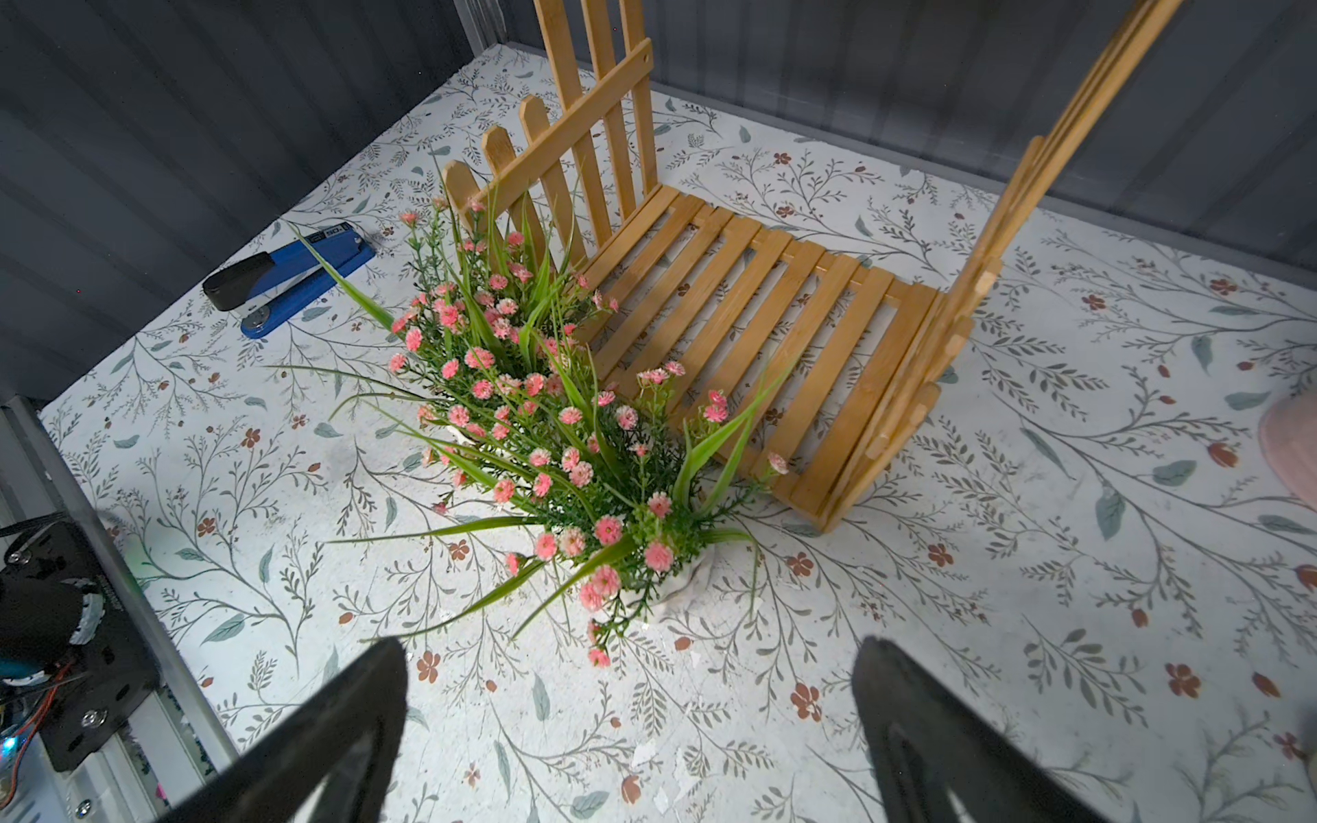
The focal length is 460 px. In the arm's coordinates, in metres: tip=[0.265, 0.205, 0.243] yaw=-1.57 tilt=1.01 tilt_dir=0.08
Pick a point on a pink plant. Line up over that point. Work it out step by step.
Pink plant: pixel (656, 555)
Spot straight below the gripper: (690, 694)
Gap right in the picture ≈ -0.003 m
Gap up in the picture ≈ 0.036 m
Picture right, in the arm's axes = (cos(yaw), sin(yaw)) = (cos(-1.57), sin(-1.57)) = (0.001, -1.000)
Picture up, in the arm's axes = (-sin(yaw), cos(yaw)) = (1.000, 0.001)
Move = gap right × picture right + gap up × picture up = -0.003 × (0.001, -1.000) + 0.036 × (1.000, 0.001) = (0.036, 0.003) m
New position = tip + move = (0.265, 0.205) + (0.036, 0.003) = (0.301, 0.208) m
Distance to move = √(0.036² + 0.003²) = 0.036 m
Lined up already (within 0.02 m)? 0.036 ≥ 0.02, so no
